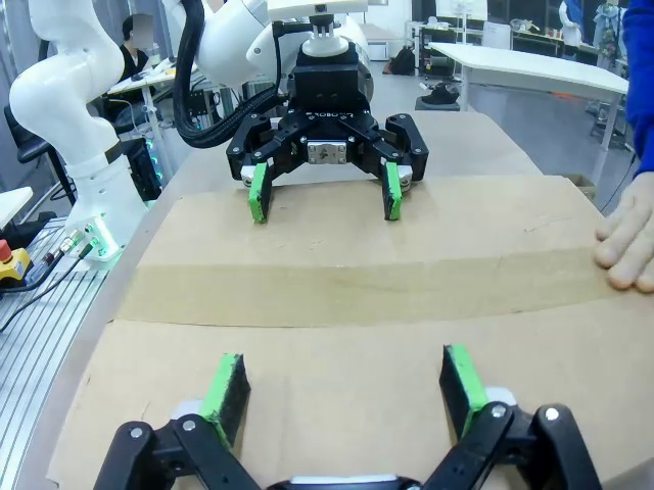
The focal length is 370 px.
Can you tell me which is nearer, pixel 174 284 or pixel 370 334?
pixel 370 334

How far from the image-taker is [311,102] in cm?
28.3

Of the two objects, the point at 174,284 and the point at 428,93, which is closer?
the point at 174,284

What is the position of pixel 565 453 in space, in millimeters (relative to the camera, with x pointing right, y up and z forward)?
(61, -51, 70)

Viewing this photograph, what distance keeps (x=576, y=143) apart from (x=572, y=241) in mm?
3201

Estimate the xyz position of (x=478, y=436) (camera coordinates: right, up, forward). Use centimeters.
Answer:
(3.9, -4.7, 8.3)

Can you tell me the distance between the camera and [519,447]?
0.281ft

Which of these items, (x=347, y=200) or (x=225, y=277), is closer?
(x=225, y=277)

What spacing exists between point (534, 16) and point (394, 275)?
623.5 centimetres

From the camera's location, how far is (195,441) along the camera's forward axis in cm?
9.0

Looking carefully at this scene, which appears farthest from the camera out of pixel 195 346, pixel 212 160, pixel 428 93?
pixel 428 93

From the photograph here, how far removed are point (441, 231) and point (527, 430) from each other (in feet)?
0.54

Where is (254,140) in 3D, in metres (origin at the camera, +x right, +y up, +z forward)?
(-0.058, 0.093, 0.283)

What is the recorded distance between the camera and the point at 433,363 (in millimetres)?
148

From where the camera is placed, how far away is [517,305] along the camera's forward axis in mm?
171

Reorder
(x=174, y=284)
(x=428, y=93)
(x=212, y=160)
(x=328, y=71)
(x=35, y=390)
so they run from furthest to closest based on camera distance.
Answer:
1. (x=428, y=93)
2. (x=212, y=160)
3. (x=35, y=390)
4. (x=328, y=71)
5. (x=174, y=284)

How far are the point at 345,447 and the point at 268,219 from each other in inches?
6.91

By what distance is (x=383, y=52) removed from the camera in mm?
3859

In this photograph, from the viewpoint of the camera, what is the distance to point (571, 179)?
1672 millimetres

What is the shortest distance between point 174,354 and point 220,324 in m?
0.03

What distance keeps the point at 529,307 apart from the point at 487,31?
4412 millimetres

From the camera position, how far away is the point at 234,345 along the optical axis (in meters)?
0.16

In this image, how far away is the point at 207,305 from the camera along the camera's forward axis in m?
0.18
